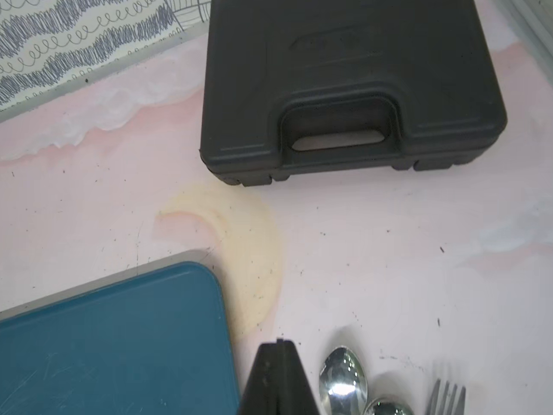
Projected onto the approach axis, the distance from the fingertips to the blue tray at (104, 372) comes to 10.5cm.
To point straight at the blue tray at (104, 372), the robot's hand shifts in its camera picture down.
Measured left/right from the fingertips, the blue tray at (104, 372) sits 15.7cm to the left.
